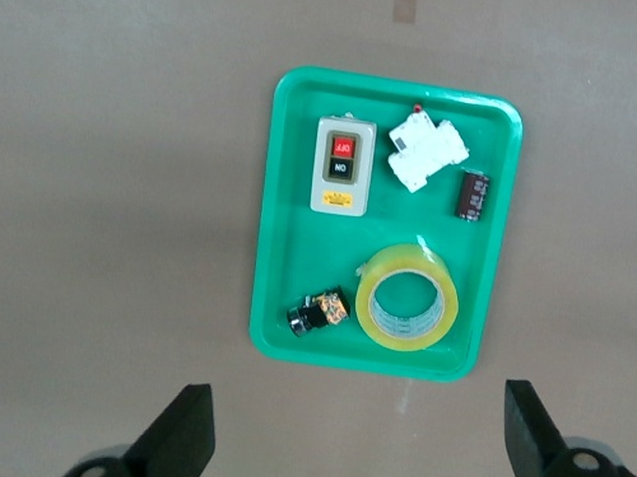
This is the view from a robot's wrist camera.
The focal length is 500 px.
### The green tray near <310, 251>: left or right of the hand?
left

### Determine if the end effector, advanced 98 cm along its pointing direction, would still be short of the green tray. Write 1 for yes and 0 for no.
0

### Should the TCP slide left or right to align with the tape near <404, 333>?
right

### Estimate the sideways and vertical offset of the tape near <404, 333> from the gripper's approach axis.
right by 2 cm, down by 12 cm

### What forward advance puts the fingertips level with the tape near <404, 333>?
about 38 cm

